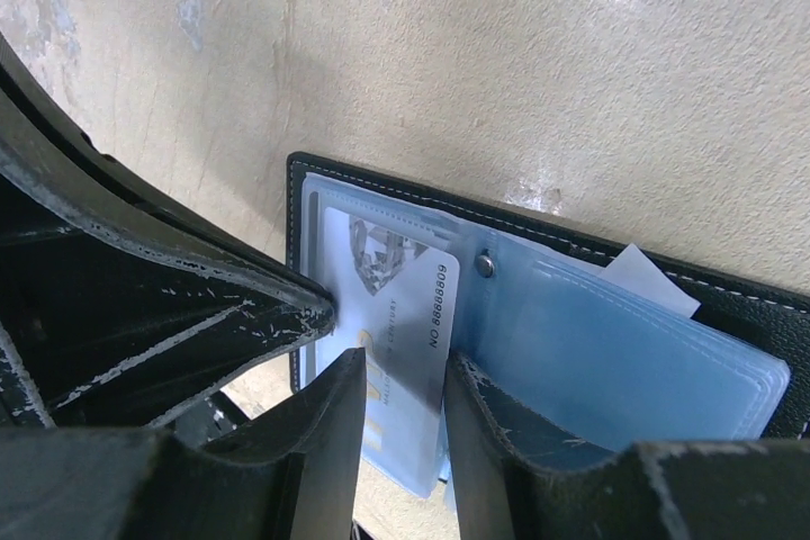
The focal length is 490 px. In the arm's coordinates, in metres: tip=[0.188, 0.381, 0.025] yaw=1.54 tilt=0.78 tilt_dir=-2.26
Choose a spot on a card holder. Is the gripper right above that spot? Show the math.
Card holder: pixel (808, 331)
Going straight down, the gripper lands at: (415, 355)
Gap right in the image ≈ 0.090 m
Gap up in the image ≈ 0.035 m
Image right, in the arm's axes = (cos(yaw), sin(yaw)) = (cos(1.54), sin(1.54)) = (0.031, 1.000)
Image up, in the arm's axes = (-sin(yaw), cos(yaw)) = (-1.000, 0.031)
Move = gap right × image right + gap up × image up = 0.090 × (0.031, 1.000) + 0.035 × (-1.000, 0.031) = (-0.032, 0.091) m
Goal = tip + move = (0.188, 0.381) + (-0.032, 0.091) = (0.156, 0.472) m
Distance to move = √((-0.032)² + 0.091²) = 0.096 m
Lined up (within 0.02 m)? 0.096 ≥ 0.02, so no
